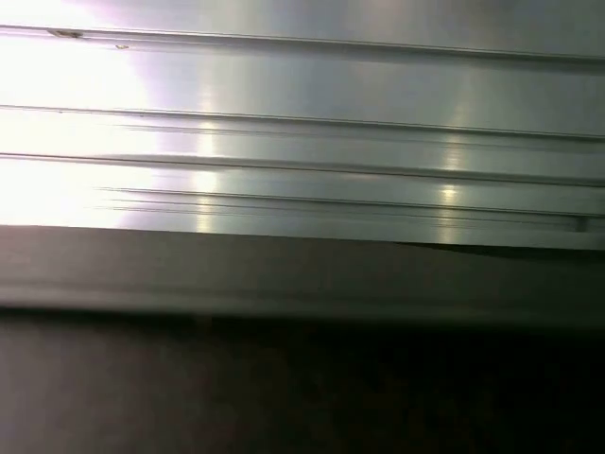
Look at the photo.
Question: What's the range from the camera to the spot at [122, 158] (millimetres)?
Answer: That's 235 millimetres.

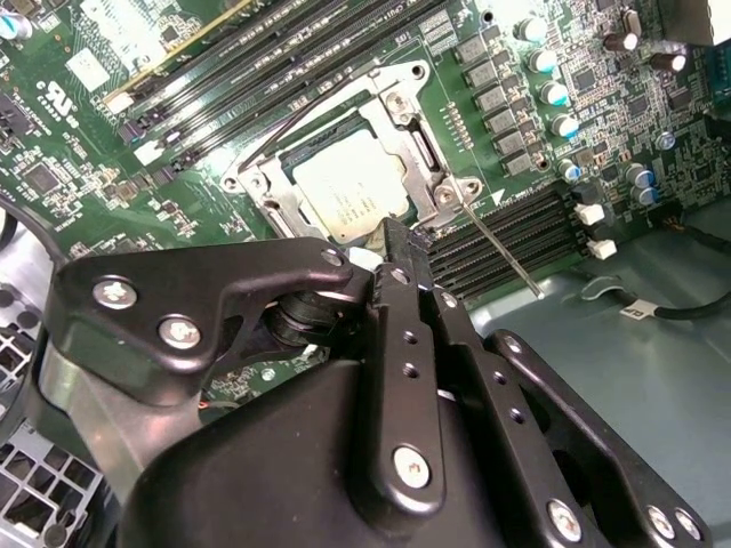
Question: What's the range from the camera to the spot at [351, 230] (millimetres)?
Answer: That's 207 millimetres.

